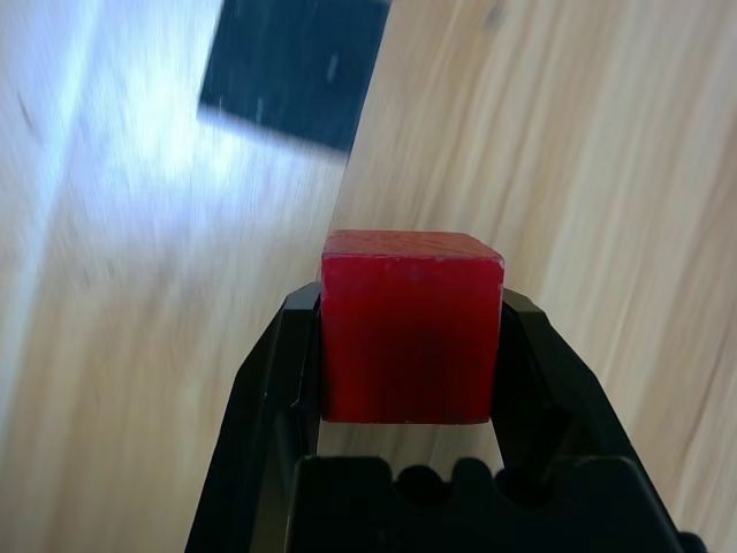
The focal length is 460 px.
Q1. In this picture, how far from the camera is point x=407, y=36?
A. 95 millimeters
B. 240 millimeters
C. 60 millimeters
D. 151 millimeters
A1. D. 151 millimeters

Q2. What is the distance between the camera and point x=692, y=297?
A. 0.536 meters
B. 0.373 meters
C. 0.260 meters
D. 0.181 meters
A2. D. 0.181 meters

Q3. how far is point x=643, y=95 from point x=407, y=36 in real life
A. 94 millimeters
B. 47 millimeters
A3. A. 94 millimeters

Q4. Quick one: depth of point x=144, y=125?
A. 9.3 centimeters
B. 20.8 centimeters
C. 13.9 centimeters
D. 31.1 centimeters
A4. C. 13.9 centimeters

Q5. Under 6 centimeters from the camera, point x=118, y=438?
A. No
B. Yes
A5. A. No

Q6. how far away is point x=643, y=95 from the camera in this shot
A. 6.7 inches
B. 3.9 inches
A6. A. 6.7 inches

